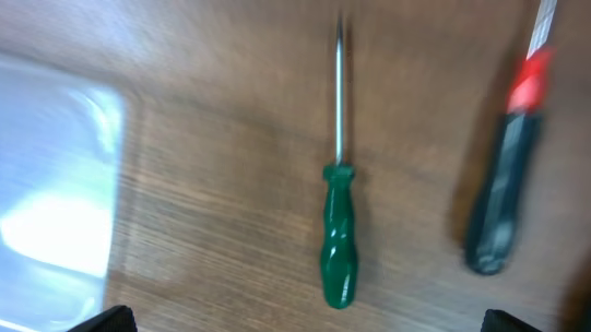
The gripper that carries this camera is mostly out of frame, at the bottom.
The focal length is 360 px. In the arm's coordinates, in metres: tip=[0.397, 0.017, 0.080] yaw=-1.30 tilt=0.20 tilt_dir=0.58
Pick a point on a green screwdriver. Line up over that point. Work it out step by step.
Green screwdriver: pixel (338, 260)
Spot straight below the gripper: (319, 229)
Offset right in the picture: about 0.010 m
Offset up in the picture: about -0.014 m
Picture right, in the arm's axes = (cos(yaw), sin(yaw)) = (cos(-1.30), sin(-1.30)) = (0.267, -0.964)
Picture up, in the arm's axes = (-sin(yaw), cos(yaw)) = (0.964, 0.267)
Move = offset right * picture right + offset up * picture up = 0.010 * (0.267, -0.964) + (-0.014) * (0.964, 0.267) = (-0.011, -0.013) m
Target = tip + move = (0.397, 0.017) + (-0.011, -0.013) = (0.386, 0.004) m
Distance to move = sqrt((-0.011)^2 + (-0.013)^2) = 0.017 m
Lined up to begin with (within 0.02 m)? 0.017 < 0.02, so yes
